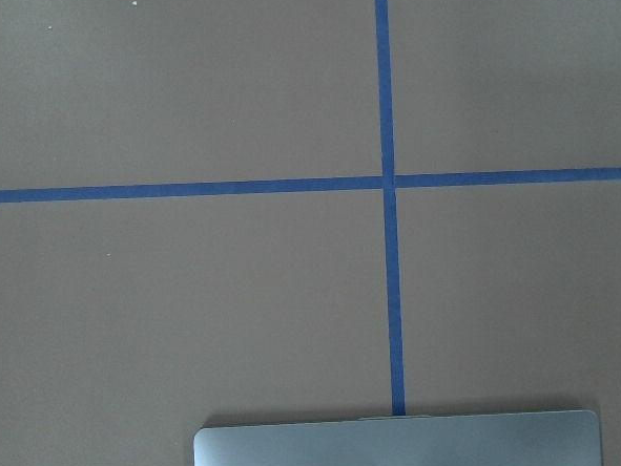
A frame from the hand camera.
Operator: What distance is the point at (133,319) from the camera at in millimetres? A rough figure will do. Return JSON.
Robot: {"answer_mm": 384}
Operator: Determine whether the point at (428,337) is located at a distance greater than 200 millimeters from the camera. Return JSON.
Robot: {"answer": true}
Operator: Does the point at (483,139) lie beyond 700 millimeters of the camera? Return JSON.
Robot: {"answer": false}
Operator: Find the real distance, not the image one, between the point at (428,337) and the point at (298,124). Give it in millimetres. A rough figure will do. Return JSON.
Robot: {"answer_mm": 197}
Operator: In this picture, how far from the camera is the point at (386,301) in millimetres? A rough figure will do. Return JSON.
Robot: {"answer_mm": 383}
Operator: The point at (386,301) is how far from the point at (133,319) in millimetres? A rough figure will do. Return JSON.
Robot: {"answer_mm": 200}
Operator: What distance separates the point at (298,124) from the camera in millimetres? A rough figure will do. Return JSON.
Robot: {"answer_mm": 388}
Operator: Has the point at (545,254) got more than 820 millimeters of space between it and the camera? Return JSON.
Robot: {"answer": false}
